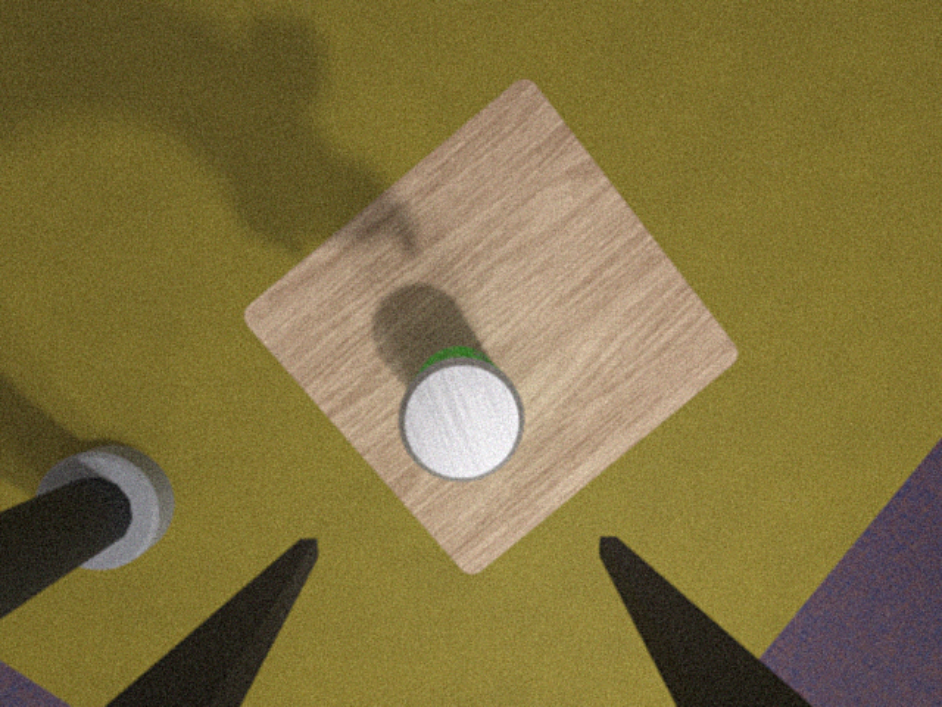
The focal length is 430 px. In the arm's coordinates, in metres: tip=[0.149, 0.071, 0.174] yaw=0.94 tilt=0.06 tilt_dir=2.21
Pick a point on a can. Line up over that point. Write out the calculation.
Can: at (461, 416)
Going straight down, the gripper lands at: (456, 425)
Error right in the picture ≈ 0.003 m
Error up in the picture ≈ 0.005 m
Picture right, in the arm's axes = (cos(yaw), sin(yaw)) = (cos(0.94), sin(0.94)) = (0.590, 0.808)
Picture up, in the arm's axes = (-sin(yaw), cos(yaw)) = (-0.808, 0.590)
Move = error right × picture right + error up × picture up = 0.003 × (0.590, 0.808) + 0.005 × (-0.808, 0.590) = (-0.002, 0.005) m
Goal = tip + move = (0.149, 0.071) + (-0.002, 0.005) = (0.147, 0.076) m
Distance to move = √((-0.002)² + 0.005²) = 0.005 m
Lined up already (within 0.02 m)? 0.005 < 0.02, so yes
